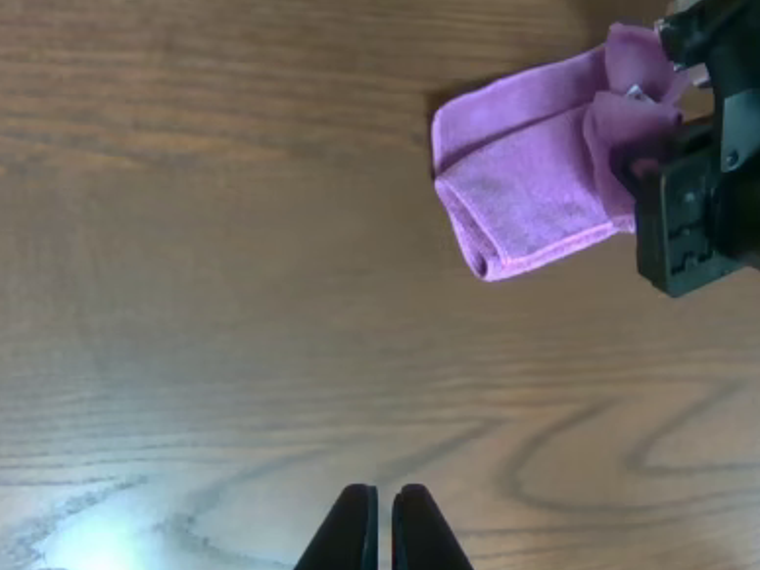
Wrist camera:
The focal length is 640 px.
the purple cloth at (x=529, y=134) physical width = 144 mm
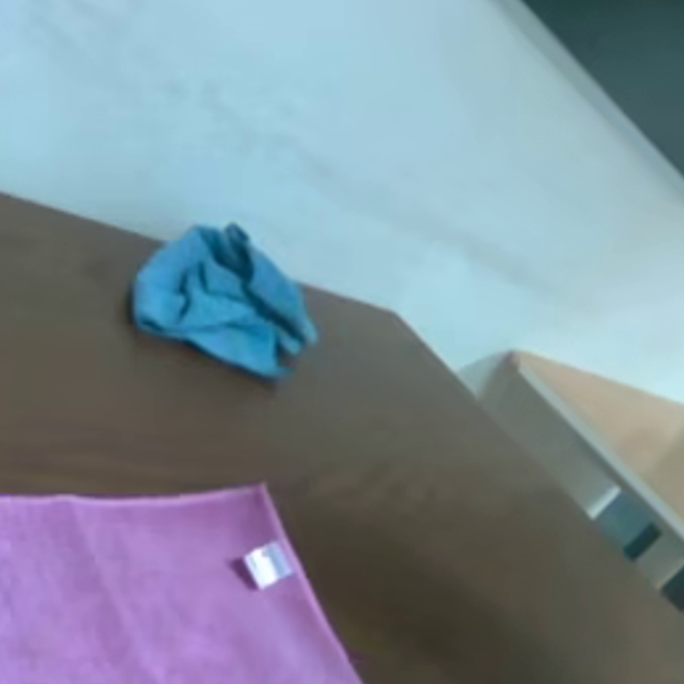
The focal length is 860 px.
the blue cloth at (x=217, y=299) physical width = 143 mm
